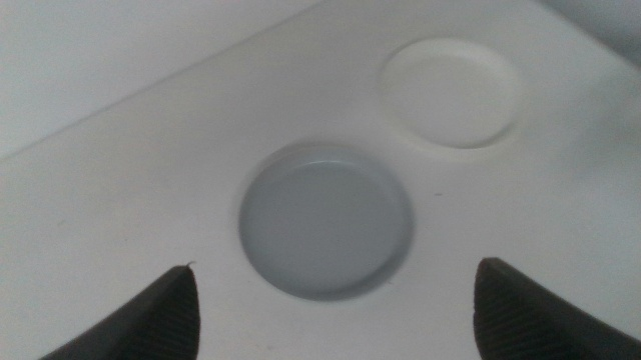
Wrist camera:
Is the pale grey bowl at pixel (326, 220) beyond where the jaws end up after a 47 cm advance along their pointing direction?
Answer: no
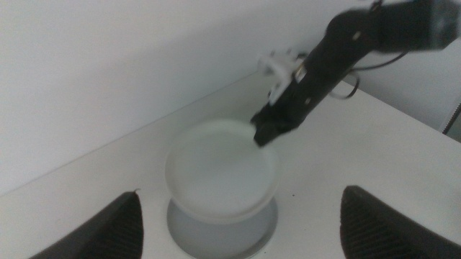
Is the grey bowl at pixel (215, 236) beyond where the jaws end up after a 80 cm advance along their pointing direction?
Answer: no
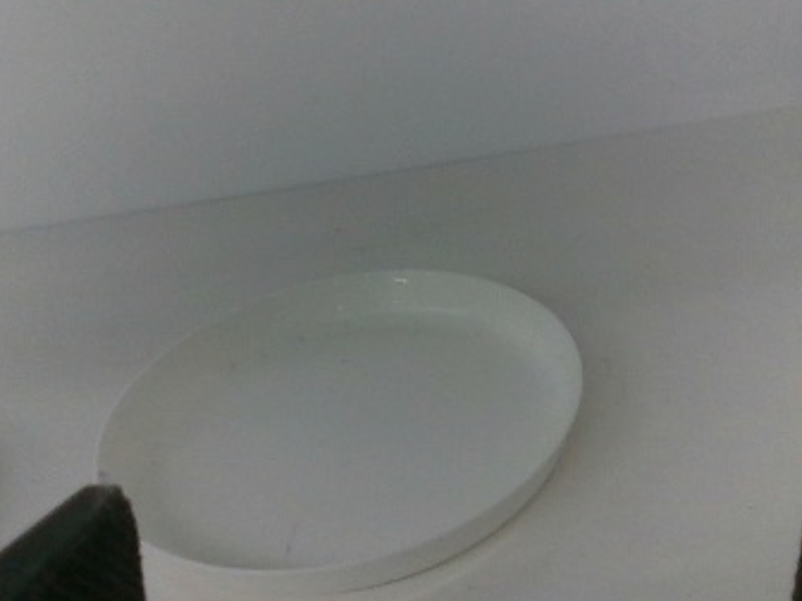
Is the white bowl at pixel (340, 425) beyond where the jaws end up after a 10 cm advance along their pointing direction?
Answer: yes
